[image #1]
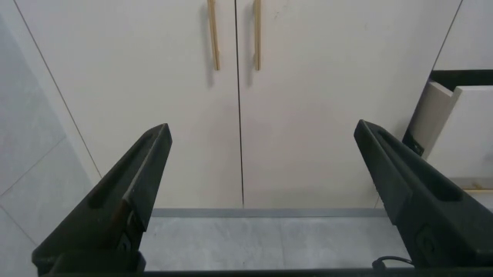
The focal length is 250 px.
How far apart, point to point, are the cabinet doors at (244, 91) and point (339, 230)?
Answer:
About 21.6 in.
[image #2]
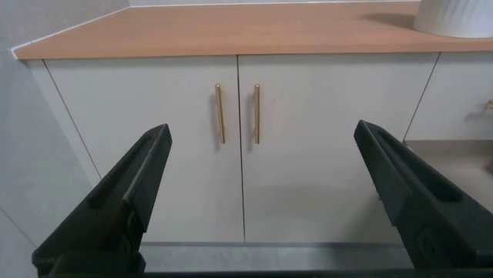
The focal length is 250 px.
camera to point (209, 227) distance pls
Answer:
About 31.3 in.
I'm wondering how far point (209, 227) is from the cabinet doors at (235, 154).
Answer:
About 12.2 in.
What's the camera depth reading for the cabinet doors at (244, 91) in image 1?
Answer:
About 20.6 in.
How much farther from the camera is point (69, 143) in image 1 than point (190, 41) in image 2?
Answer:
4.8 in.
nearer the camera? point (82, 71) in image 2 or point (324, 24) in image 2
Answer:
Point (82, 71) in image 2.
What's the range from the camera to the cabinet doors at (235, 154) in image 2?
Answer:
About 24.2 in.
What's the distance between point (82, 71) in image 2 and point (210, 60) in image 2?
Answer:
About 10.1 in.
